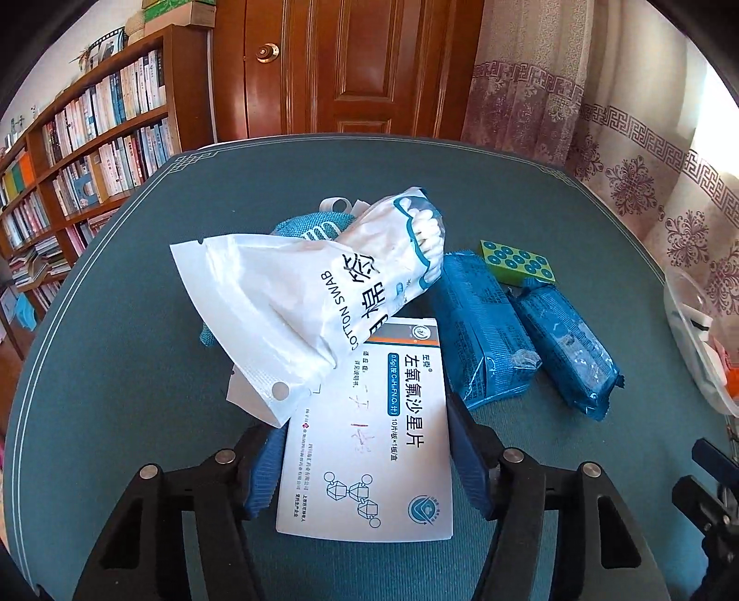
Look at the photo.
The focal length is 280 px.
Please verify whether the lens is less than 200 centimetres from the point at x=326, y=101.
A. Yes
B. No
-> A
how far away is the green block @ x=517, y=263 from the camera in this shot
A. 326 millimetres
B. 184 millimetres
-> B
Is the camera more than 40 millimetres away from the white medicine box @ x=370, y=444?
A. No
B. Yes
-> B
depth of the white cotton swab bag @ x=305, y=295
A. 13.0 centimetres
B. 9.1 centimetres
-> B
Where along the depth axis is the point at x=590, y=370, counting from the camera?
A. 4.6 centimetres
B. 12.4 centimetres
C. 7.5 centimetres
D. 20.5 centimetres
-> B
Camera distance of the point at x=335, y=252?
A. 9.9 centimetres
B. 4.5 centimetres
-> A
